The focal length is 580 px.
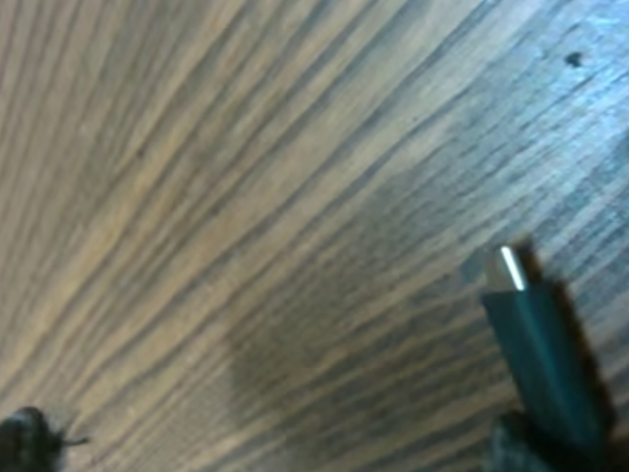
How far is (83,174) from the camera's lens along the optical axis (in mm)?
152

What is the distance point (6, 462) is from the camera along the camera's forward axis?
0.076m

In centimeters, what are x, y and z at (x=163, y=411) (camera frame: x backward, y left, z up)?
(-15.0, 4.0, -4.6)

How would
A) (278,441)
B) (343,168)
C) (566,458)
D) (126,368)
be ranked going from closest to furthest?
1. (566,458)
2. (343,168)
3. (278,441)
4. (126,368)

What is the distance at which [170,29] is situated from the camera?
0.411 ft

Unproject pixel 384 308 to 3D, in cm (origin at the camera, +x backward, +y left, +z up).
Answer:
(-10.8, -1.3, -1.3)

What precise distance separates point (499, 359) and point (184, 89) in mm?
85

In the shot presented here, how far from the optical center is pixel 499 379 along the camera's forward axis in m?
0.098

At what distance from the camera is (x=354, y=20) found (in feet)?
0.331

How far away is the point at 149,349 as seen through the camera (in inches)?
5.87

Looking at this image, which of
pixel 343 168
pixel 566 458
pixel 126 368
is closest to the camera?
pixel 566 458

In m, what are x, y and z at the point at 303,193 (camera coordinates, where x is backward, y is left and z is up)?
(-0.113, 0.002, 0.008)

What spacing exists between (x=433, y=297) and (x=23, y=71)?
134mm

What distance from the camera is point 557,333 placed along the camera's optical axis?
87 mm

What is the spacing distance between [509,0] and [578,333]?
5.1cm

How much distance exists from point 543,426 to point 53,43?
0.146 meters

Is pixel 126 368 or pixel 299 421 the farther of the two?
pixel 126 368

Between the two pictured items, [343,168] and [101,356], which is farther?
[101,356]

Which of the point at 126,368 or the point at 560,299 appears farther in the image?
the point at 126,368

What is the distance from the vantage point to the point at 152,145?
13.5 centimetres

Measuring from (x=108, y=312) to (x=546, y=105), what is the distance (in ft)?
0.402

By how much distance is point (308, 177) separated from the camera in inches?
4.41

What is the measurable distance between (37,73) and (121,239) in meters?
0.055
